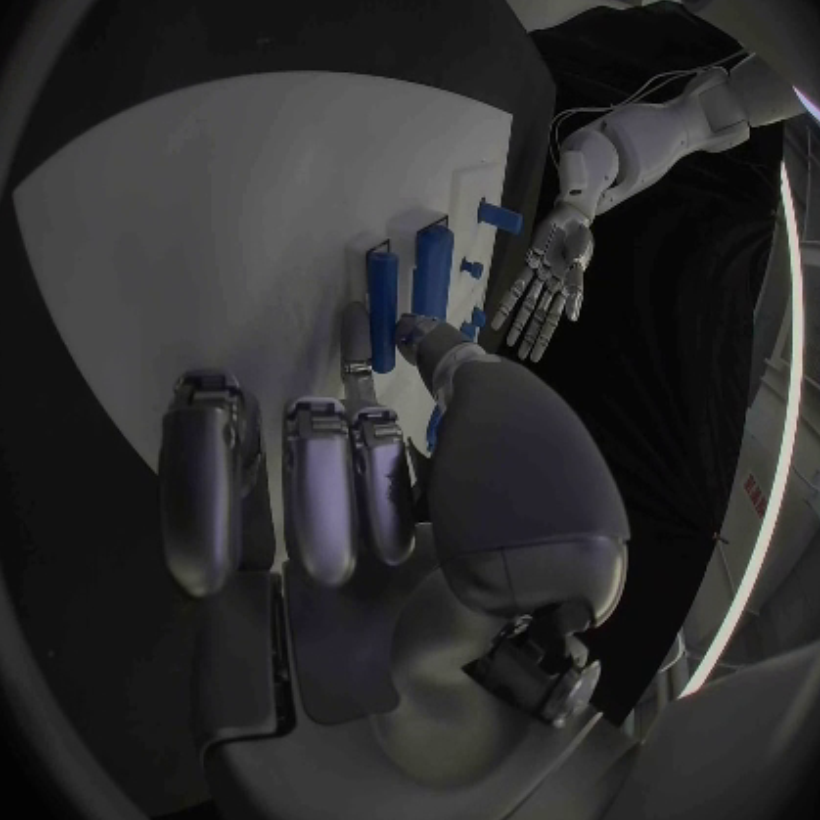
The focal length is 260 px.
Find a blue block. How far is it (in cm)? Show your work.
Position in the image: (429, 265)
Edges: (415, 268), (451, 270)
Size in pixels = sqrt((451 - 415)**2 + (270 - 268)**2) = 36 px
Physical size ~ 2.1 cm
Depth = focal length * physical size / size in pixels = 260 * 2.1 / 36 = 15.2 cm
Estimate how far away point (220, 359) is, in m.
0.080
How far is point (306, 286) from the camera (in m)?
0.106
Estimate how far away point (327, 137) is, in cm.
8.8
